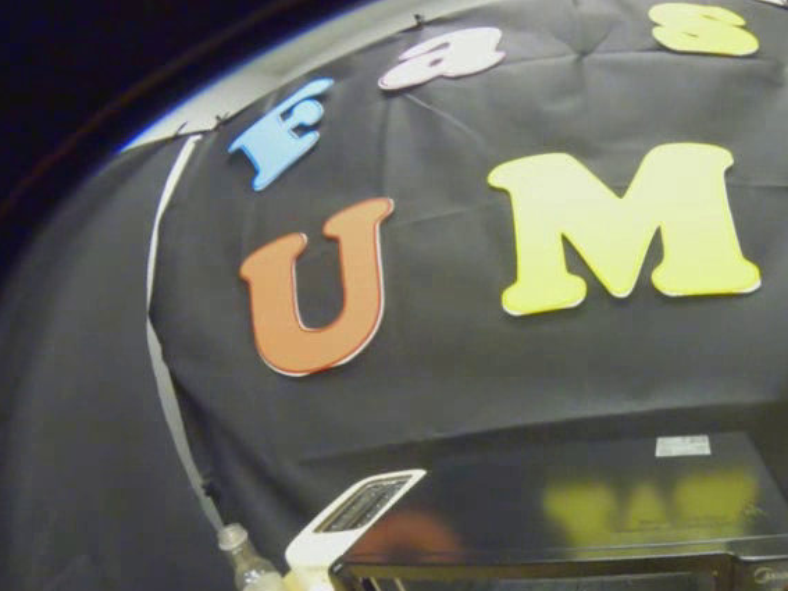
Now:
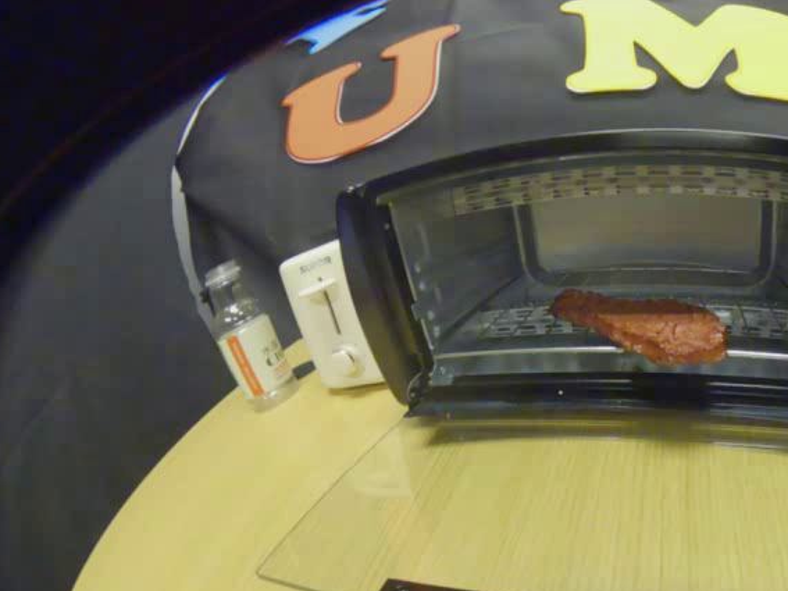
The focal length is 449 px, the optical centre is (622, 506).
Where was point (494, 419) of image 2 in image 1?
out of view
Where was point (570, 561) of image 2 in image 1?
out of view
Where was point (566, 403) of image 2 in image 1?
out of view
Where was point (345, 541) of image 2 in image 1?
out of view
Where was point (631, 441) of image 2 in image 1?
out of view
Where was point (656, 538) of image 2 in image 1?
out of view
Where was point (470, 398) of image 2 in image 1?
out of view
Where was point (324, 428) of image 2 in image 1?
out of view
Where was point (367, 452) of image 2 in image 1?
out of view
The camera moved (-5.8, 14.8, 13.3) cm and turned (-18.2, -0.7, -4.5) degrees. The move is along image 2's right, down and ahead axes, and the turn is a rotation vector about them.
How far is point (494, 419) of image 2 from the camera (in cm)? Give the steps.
Same point in image 1: out of view, so can't triangulate
Depth by eye: about 26.6 cm
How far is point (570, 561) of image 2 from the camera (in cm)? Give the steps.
Same point in image 1: out of view, so can't triangulate
Depth by eye: about 19.1 cm
